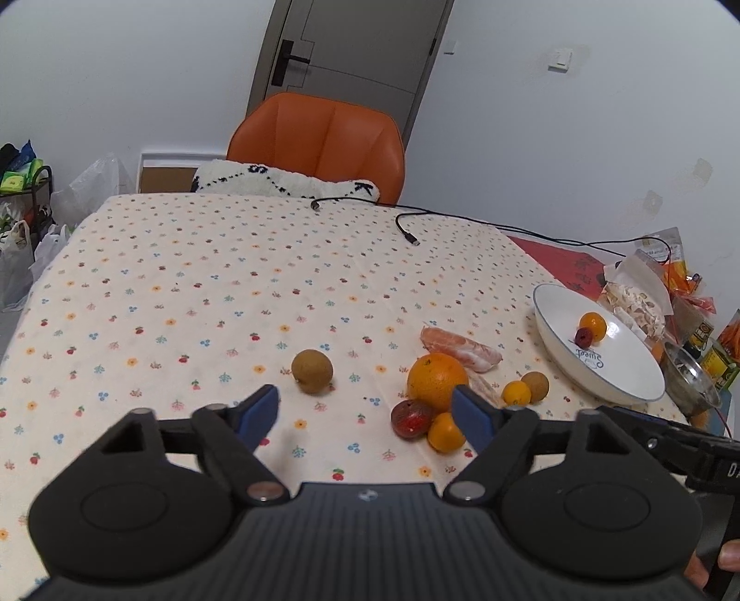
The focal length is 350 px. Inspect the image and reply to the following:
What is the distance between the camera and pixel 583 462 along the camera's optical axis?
6.1cm

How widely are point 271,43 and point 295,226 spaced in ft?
4.483

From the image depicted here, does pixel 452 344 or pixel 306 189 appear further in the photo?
pixel 306 189

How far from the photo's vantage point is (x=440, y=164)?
5.023 ft

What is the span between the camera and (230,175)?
740mm

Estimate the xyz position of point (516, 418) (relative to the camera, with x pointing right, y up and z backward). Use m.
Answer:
(0.044, -0.033, -0.092)

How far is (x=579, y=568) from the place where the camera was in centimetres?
3.4

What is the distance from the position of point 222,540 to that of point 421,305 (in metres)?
0.312

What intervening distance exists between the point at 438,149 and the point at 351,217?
4.167 ft

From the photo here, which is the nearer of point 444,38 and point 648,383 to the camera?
point 648,383

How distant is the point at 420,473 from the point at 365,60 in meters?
1.786

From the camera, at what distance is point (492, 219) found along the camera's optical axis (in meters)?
1.268

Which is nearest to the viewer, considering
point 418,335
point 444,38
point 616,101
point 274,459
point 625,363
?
point 274,459

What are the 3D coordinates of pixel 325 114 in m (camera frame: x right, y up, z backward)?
(-0.120, 0.545, -0.850)

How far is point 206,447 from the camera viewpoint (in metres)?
0.076

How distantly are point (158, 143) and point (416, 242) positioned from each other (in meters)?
1.460

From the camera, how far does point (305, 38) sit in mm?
1208

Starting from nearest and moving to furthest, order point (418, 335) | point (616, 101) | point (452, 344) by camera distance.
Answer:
point (452, 344) → point (418, 335) → point (616, 101)

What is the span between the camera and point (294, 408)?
20.3 cm

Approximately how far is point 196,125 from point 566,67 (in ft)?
5.133

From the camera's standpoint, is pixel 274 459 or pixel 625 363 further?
pixel 625 363

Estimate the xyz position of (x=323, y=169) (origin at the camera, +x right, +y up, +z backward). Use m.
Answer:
(-0.126, 0.388, -0.898)

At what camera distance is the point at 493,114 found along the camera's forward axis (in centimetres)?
119.7
